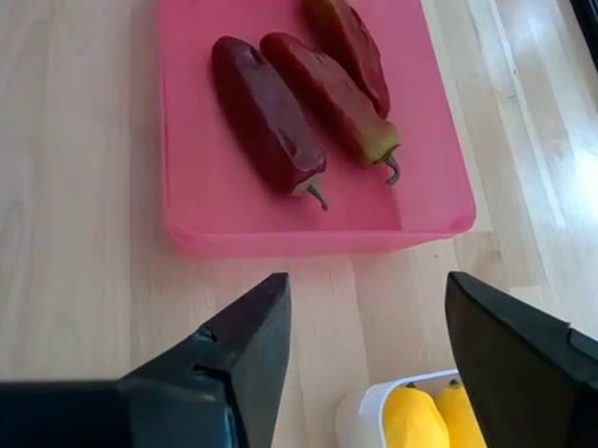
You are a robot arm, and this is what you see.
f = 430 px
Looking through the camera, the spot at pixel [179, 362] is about 0.066 m away.
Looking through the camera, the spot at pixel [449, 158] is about 0.288 m away.
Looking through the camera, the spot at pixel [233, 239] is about 0.212 m away.
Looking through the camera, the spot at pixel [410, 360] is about 0.293 m away.
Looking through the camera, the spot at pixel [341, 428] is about 0.252 m away.
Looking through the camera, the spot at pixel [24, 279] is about 0.231 m away.
